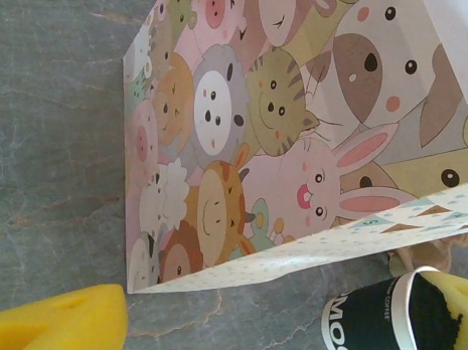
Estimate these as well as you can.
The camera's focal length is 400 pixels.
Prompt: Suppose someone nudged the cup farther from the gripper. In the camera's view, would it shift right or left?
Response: Right

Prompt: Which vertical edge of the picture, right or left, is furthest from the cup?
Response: Left

